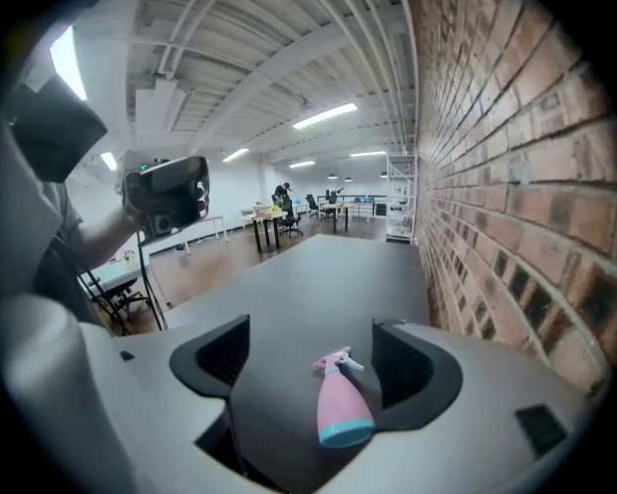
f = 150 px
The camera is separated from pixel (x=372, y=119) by 2.80 m.
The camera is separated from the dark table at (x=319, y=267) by 0.77 m.
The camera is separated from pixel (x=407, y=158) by 2.50 m.
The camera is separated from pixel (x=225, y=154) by 4.47 m.
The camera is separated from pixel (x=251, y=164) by 5.36 m.
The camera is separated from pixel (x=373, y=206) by 5.27 m.
